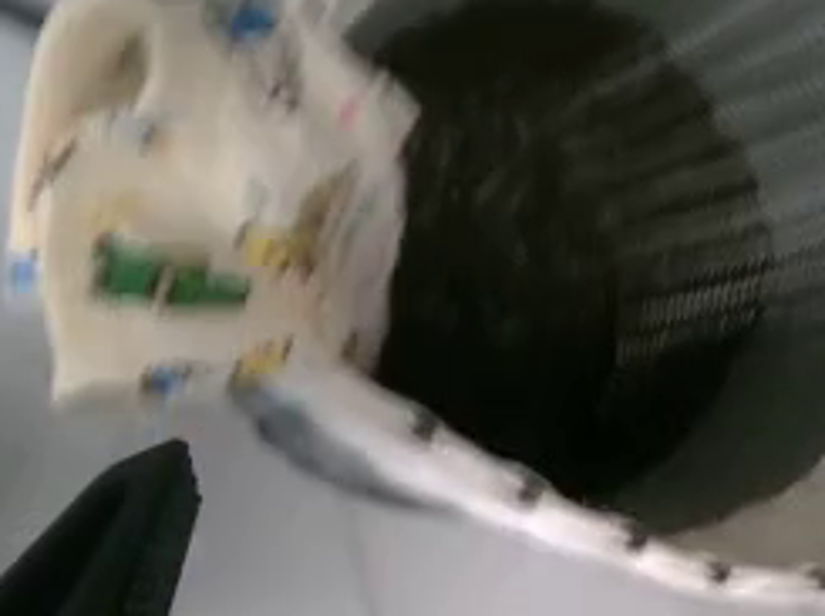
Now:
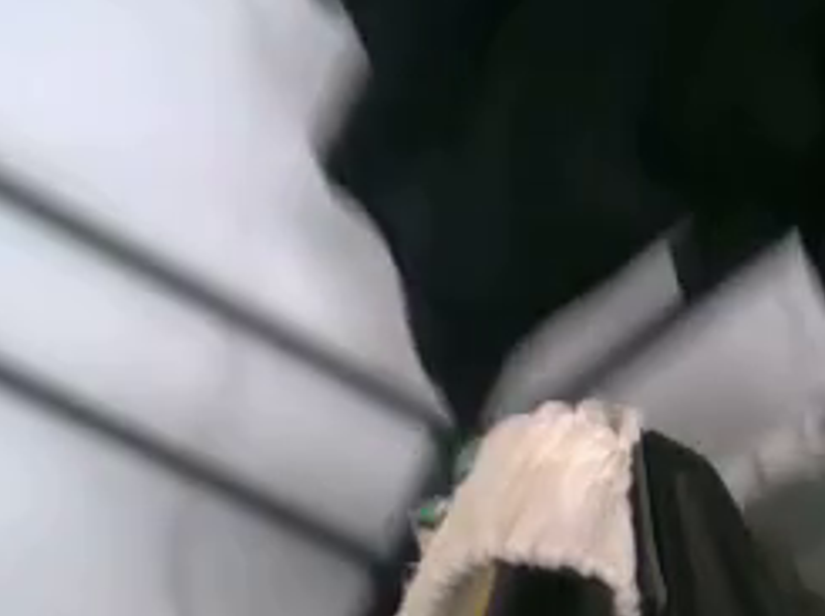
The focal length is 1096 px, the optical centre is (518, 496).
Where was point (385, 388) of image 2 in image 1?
out of view
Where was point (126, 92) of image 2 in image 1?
out of view
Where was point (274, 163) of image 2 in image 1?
out of view
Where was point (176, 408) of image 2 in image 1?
out of view
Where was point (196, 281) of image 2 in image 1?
out of view
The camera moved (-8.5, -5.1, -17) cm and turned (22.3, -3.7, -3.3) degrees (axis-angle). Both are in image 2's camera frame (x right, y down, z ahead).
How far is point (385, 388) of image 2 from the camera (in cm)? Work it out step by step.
Same point in image 1: out of view, so can't triangulate
Estimated depth: about 98.9 cm
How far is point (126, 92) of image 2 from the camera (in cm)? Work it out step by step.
Same point in image 1: out of view, so can't triangulate
Estimated depth: about 96.0 cm
